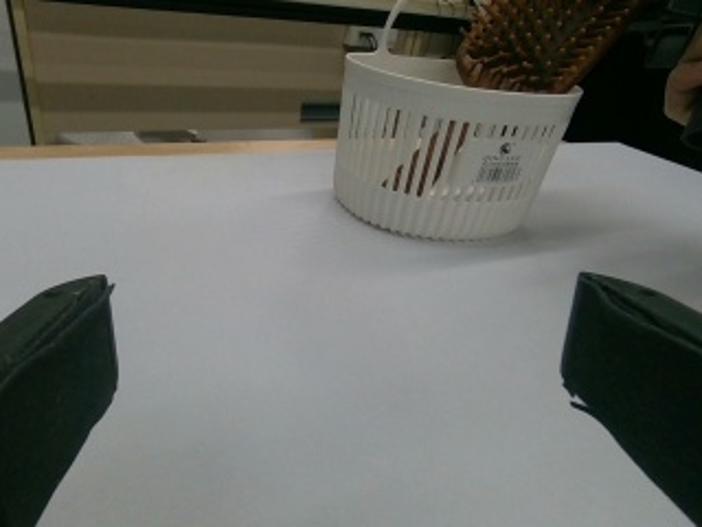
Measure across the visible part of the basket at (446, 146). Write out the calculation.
Real span ≈ 14.6 cm
Edges: (343, 89), (539, 188)
Span in pixels = √((539 − 343)² + (188 − 89)²) = 220 px
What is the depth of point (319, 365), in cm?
21.0
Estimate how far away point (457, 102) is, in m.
0.268
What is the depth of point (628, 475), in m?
0.176
